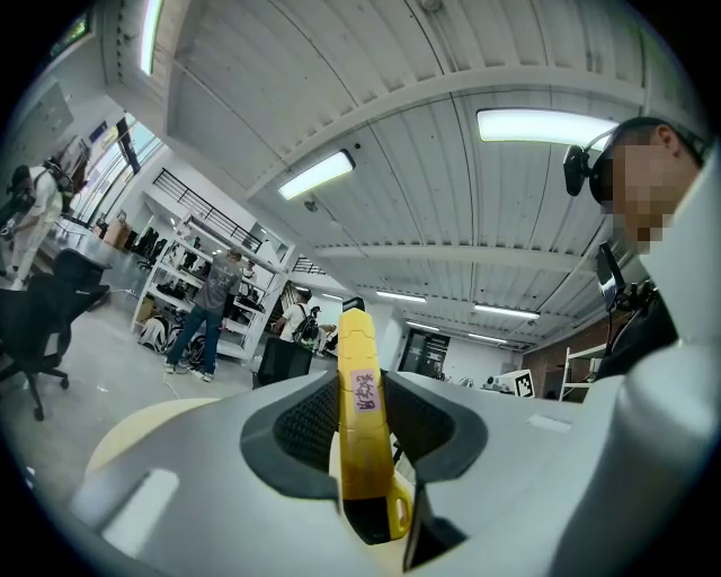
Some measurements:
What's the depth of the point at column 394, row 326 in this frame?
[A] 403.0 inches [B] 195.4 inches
B
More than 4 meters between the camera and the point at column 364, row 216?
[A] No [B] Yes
A
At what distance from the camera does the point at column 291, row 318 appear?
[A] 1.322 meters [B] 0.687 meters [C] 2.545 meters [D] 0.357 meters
C
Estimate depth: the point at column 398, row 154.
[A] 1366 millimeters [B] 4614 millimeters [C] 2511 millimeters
A
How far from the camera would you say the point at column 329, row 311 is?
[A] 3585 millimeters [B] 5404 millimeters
B
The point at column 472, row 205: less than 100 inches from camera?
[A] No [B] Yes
B
